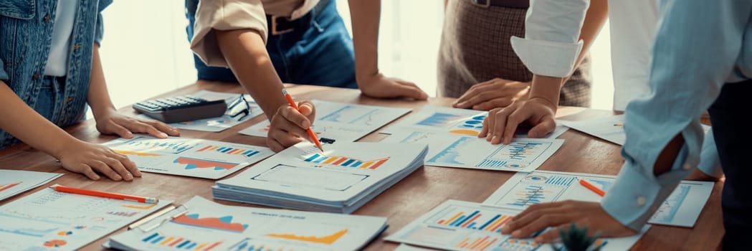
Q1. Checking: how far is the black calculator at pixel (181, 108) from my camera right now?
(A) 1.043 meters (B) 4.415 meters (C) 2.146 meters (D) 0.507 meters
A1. (C) 2.146 meters

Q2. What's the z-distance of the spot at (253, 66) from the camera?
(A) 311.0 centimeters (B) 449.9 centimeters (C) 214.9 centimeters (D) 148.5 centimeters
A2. (C) 214.9 centimeters

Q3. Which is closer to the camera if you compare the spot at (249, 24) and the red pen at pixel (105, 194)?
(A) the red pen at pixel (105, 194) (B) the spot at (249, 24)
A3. (A) the red pen at pixel (105, 194)

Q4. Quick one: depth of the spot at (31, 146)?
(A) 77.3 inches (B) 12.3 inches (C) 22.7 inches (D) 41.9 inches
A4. (A) 77.3 inches

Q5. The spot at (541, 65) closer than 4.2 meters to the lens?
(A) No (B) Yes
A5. (B) Yes

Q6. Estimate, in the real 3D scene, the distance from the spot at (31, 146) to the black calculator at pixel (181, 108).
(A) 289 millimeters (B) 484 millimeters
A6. (A) 289 millimeters

